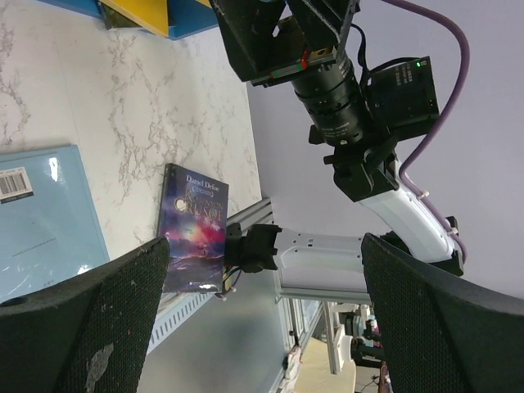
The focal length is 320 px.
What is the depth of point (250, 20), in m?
0.25
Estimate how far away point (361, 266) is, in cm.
53.9
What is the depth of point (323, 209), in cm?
89.8
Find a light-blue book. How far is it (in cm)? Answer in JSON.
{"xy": [51, 241], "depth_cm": 37.7}
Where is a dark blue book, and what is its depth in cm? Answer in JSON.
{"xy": [193, 206], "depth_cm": 58.0}
